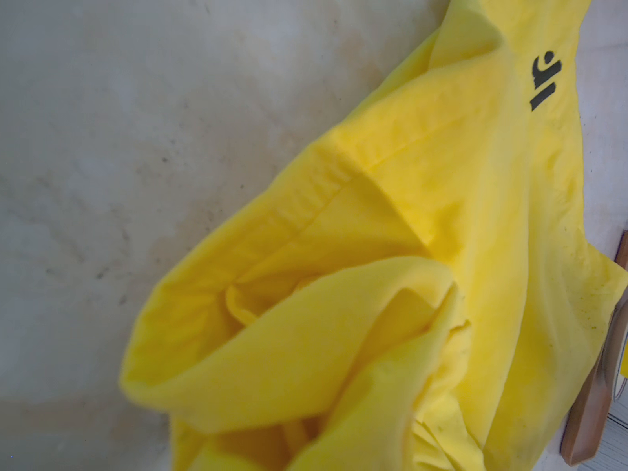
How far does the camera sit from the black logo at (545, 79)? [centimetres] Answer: Approx. 18.4 cm
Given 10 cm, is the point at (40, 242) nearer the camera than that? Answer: Yes
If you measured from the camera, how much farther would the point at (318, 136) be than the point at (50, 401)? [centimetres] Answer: Approx. 3.2 cm
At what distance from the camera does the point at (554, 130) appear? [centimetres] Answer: Approx. 20.5 cm
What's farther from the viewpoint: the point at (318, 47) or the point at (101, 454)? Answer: The point at (318, 47)
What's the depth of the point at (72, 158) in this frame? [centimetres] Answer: Approx. 6.2 cm
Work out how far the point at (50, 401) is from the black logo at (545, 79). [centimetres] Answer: Approx. 29.0 cm
